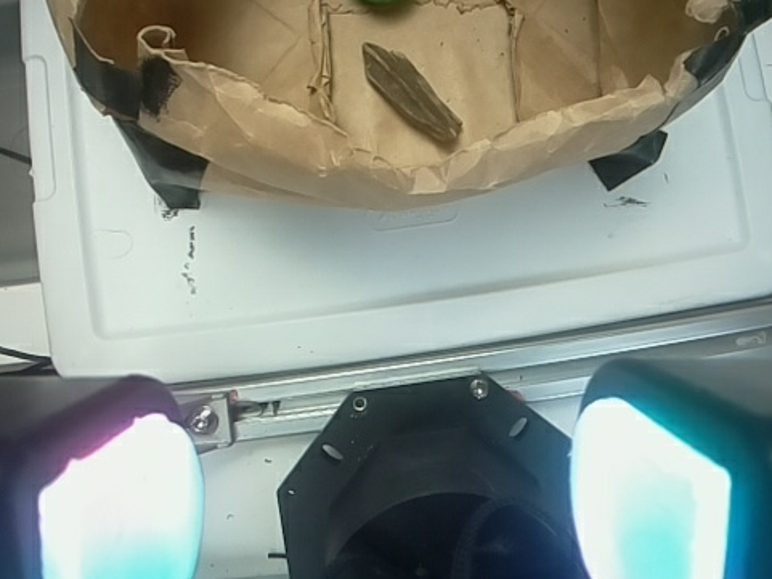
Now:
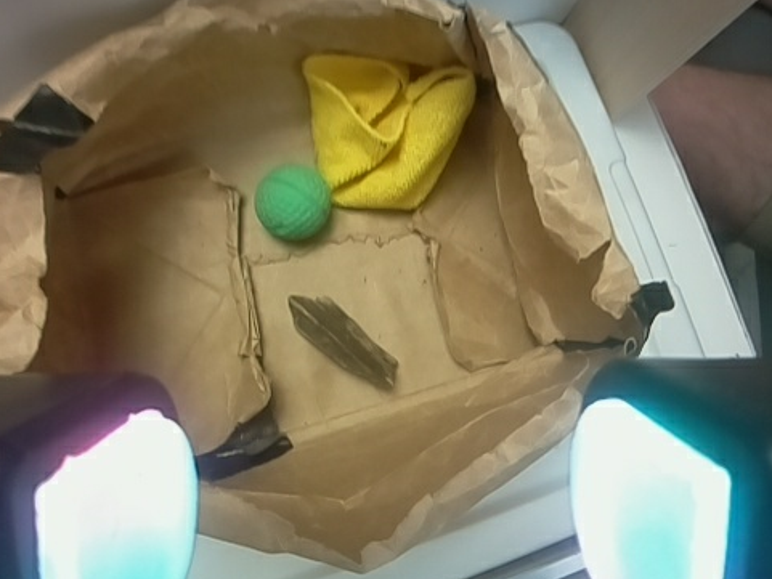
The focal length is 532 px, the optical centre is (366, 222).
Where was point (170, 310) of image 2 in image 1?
[246, 44]
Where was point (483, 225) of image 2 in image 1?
[574, 5]
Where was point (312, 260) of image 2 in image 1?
[390, 16]
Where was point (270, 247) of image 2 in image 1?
[350, 0]
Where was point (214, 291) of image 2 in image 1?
[291, 31]
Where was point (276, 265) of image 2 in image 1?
[355, 16]
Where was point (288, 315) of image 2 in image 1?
[360, 63]
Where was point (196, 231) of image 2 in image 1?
out of view
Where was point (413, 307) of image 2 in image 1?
[486, 77]
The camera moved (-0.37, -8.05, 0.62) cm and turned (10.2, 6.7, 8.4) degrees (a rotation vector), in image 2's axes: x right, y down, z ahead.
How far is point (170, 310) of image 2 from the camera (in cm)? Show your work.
Same point in image 1: (246, 44)
Lens distortion: small
With the camera's turn undone = (246, 44) rotated by (-10.2, -6.7, -8.4) degrees = (167, 163)
Parallax in y = 163 - 310 = -147 px
Pixels from centre = 163 - 222 = -59 px
Depth = (focal length · move down - pixels from centre · move ahead) / parallax = (532 · (-8.05) - (-59) · 0.62) / (-147) = (-4282.6 - (-36.58)) / (-147) = -4246.02 / (-147) = 28.9 cm
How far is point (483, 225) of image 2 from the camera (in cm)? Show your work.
Same point in image 1: (574, 5)
Lens distortion: small
With the camera's turn undone = (574, 5) rotated by (-10.2, -6.7, -8.4) degrees = (472, 93)
Parallax in y = 93 - 225 = -132 px
Pixels from centre = 93 - 222 = -129 px
Depth = (focal length · move down - pixels from centre · move ahead) / parallax = (532 · (-8.05) - (-129) · 0.62) / (-132) = (-4282.6 - (-79.98)) / (-132) = -4202.62 / (-132) = 31.8 cm
